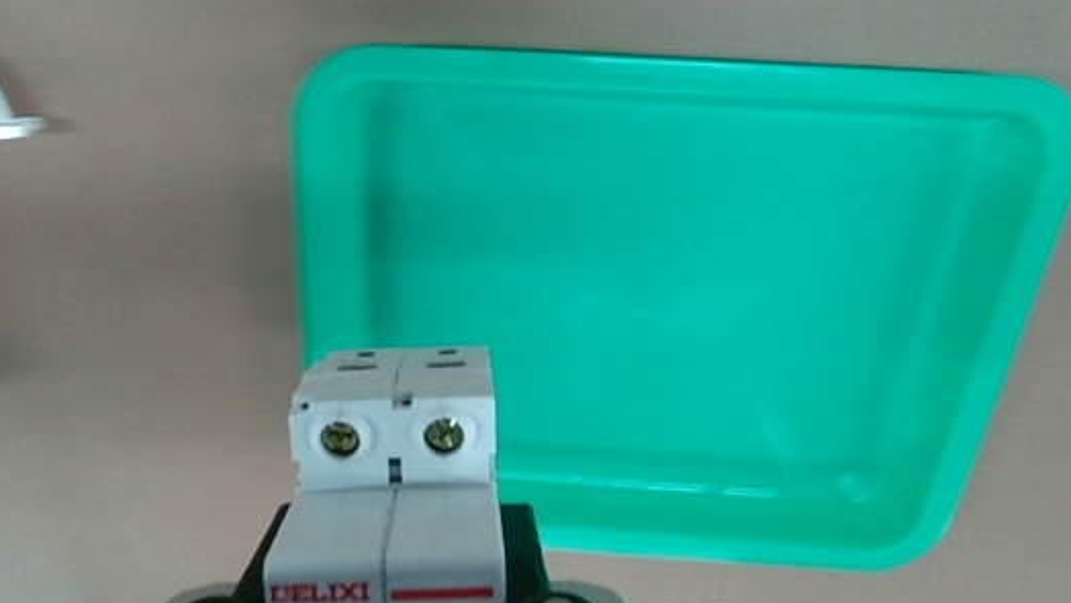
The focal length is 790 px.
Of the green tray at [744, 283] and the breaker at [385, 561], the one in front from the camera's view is the breaker.
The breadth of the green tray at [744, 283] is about 13 in.
